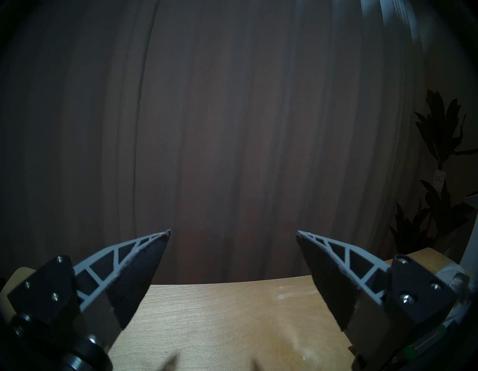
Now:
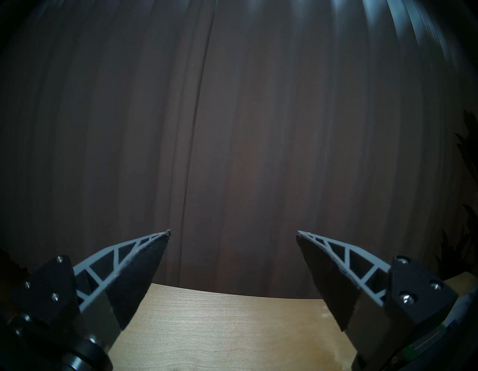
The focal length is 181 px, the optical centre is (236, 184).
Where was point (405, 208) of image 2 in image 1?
[359, 182]
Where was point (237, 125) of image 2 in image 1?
[189, 96]
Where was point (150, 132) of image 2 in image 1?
[90, 106]
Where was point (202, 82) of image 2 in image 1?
[149, 47]
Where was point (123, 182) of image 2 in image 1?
[65, 166]
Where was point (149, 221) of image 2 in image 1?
[97, 207]
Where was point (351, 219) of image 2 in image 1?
[306, 192]
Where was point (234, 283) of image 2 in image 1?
[196, 263]
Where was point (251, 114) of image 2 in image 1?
[204, 84]
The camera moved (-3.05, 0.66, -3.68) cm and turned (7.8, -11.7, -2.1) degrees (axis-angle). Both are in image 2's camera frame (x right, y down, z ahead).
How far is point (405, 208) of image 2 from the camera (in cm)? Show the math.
Match in image 1: (359, 182)
Lens distortion: too large to triangulate
Depth by eye ≈ 83.7 cm
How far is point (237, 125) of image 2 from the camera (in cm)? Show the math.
Match in image 1: (189, 96)
Lens distortion: small
Without the rotation = (189, 96) rotated by (-7.8, 11.7, 2.1) degrees = (231, 126)
Parallax in x = 231 − 237 = -6 px, too small to triangulate
Depth by eye ≈ 77.4 cm
